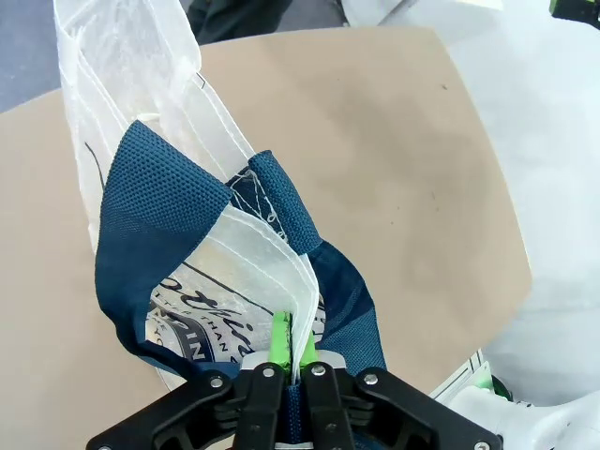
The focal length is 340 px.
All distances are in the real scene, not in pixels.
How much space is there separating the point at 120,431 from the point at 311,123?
452 millimetres

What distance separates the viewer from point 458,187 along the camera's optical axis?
0.581m

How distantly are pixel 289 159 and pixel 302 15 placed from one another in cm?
141.4

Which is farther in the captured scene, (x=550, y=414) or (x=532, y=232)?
(x=532, y=232)

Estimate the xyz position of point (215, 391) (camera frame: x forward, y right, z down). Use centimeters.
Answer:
(9.4, -2.4, 4.8)

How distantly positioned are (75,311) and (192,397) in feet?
1.019

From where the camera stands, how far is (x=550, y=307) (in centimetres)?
76.6

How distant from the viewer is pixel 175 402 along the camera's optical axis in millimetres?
88

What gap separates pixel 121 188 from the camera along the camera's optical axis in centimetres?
10.3

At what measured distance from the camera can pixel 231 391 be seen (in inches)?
3.84

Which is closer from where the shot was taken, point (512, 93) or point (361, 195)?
point (361, 195)

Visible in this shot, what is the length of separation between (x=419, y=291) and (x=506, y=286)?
27.4 centimetres

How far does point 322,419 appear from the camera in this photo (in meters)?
0.081

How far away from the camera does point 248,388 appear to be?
0.318ft

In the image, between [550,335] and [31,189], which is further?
[550,335]

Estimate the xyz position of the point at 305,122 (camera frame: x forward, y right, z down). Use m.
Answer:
(0.462, 0.017, -0.155)

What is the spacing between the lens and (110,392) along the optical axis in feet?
1.032

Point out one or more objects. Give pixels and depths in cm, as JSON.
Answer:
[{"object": "navy strap", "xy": [160, 215], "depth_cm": 11.1}]
